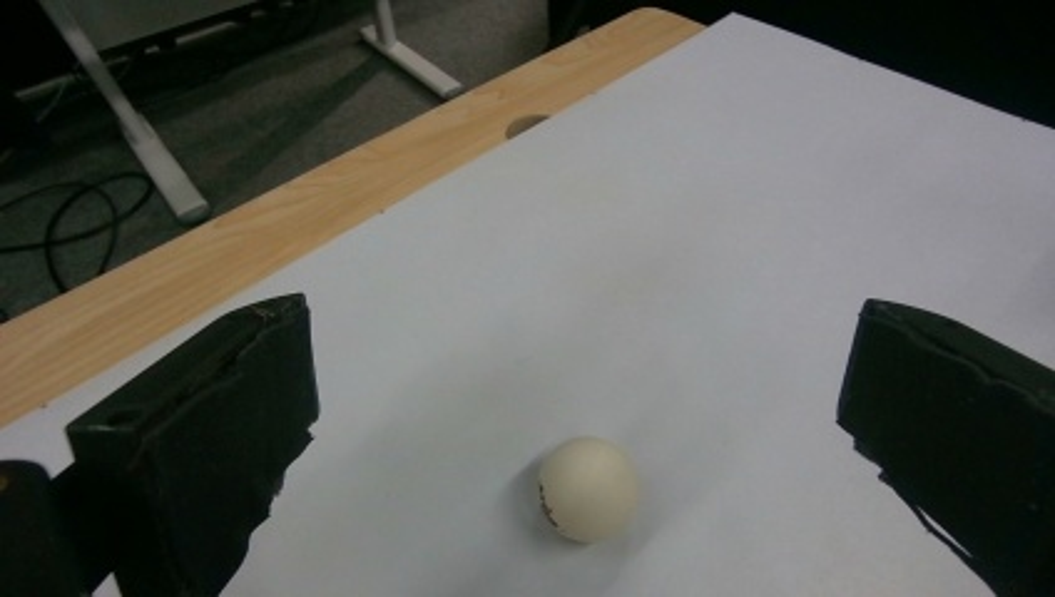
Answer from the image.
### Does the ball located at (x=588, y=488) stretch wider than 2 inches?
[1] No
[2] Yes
1

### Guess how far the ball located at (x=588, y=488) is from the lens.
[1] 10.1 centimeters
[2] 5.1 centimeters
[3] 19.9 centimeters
3

